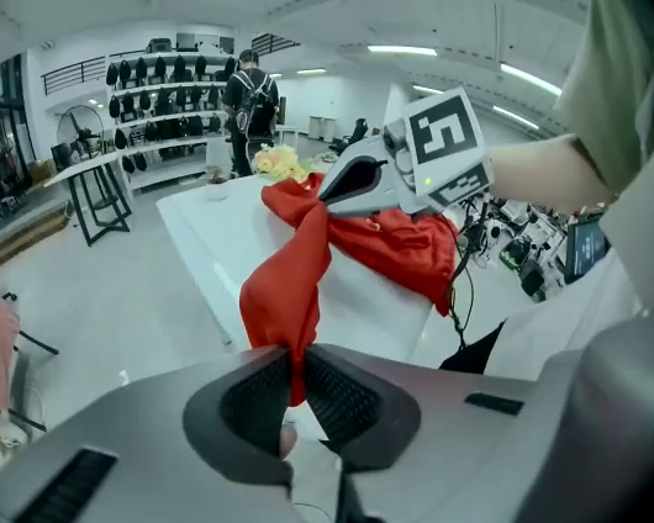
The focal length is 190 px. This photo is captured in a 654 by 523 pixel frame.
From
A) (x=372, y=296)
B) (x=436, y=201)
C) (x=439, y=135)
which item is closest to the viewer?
(x=439, y=135)

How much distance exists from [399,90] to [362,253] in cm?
629.9

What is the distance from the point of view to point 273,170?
1.699 feet

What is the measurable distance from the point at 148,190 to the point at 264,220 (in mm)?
3045

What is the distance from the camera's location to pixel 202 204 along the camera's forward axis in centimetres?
36.8

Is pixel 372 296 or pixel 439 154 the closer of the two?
pixel 439 154

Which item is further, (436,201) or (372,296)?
(372,296)

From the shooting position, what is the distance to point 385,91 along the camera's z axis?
3.807 meters

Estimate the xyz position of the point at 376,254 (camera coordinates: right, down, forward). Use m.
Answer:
(0.087, -0.011, 0.321)

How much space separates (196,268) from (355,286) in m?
0.242

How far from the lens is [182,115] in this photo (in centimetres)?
155.9

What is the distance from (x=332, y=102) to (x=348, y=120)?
819mm

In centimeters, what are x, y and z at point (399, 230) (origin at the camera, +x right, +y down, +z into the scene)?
(14.8, -6.3, 36.8)

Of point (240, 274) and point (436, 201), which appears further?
point (240, 274)

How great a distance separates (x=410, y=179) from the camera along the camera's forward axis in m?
0.164

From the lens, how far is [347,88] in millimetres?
4199

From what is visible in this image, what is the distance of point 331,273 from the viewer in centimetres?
29.0

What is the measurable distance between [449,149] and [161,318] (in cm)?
141.2

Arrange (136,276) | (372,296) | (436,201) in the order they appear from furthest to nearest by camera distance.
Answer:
(136,276)
(372,296)
(436,201)

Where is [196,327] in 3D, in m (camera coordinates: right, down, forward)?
(-0.761, 0.409, 0.913)

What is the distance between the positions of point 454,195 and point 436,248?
24.6 cm

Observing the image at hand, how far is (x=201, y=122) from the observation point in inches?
73.67

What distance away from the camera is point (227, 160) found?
1.745 m
